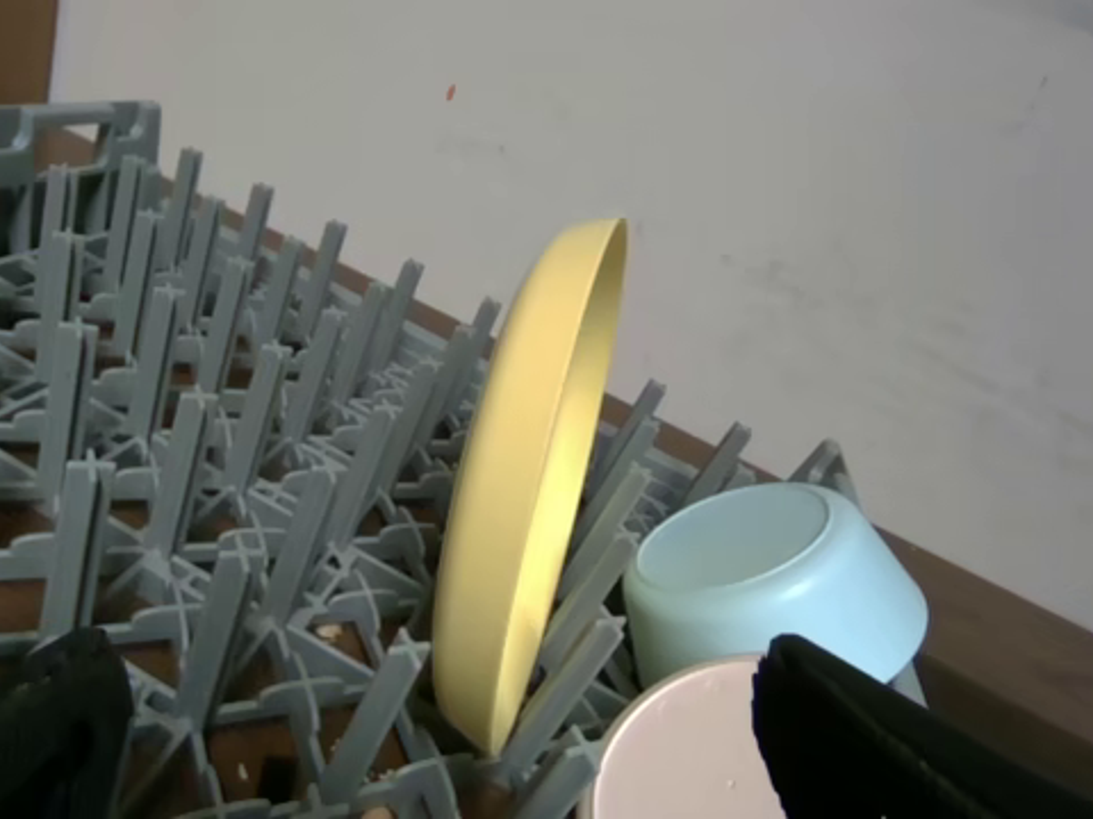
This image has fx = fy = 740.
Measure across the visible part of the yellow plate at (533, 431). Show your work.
Real size ≈ 14.7 cm
Edges: (460, 729), (580, 225)
Size in the image = √((580 − 460)² + (729 − 225)²) = 518 px
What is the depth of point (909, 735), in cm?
6.7
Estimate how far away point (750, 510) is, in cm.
31.3
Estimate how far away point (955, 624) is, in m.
0.51
